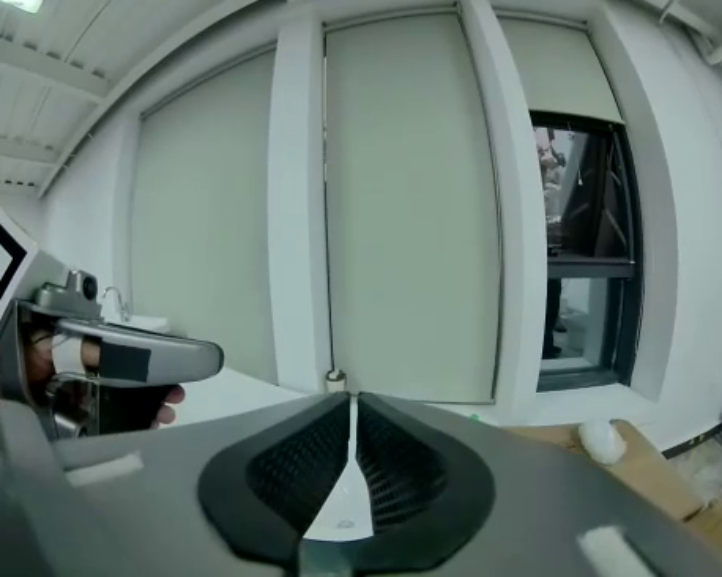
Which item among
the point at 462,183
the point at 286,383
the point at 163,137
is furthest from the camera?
the point at 163,137

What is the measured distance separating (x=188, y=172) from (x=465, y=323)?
189.7 cm

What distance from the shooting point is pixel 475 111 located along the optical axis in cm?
89.5

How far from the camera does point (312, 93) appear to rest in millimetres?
948

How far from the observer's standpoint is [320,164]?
41.29 inches

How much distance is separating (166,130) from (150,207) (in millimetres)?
635

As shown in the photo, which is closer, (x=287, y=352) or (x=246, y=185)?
(x=287, y=352)

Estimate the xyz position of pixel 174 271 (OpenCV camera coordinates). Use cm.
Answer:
(-128.3, -10.9, 139.2)

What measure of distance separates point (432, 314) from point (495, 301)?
11.20 inches

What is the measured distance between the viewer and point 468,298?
99.0cm

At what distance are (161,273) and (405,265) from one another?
169.3 cm

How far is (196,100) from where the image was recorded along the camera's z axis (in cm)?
125.1

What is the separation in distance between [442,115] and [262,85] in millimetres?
1072

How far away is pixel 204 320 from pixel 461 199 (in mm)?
1594

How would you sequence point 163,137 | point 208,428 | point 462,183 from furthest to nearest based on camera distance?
point 163,137 > point 462,183 > point 208,428

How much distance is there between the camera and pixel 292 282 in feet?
3.302

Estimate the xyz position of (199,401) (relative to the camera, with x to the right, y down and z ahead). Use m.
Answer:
(-0.800, 0.564, 0.990)

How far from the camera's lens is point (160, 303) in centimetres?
146.5

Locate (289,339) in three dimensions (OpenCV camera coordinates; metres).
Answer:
(-0.323, 0.232, 1.038)

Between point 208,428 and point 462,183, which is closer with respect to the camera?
point 208,428

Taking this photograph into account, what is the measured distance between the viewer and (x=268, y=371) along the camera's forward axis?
4.103 ft

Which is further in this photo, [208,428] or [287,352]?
[287,352]

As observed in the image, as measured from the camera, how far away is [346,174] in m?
1.066
